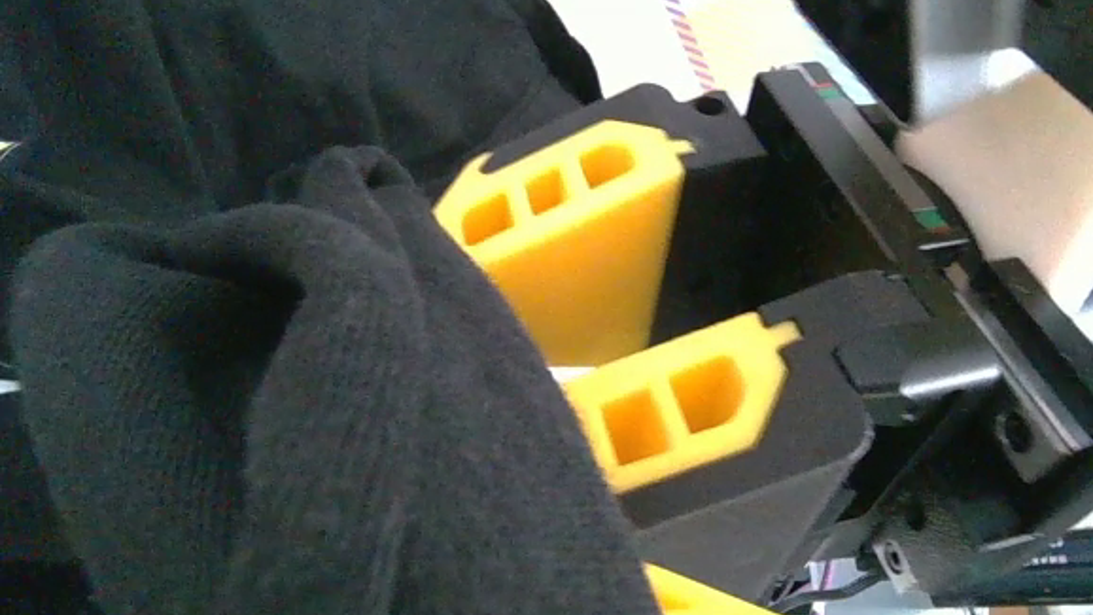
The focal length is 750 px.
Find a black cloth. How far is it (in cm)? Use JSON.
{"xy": [343, 517], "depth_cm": 5.7}
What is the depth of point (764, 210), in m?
0.141
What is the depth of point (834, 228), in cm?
12.2
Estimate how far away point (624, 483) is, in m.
0.094
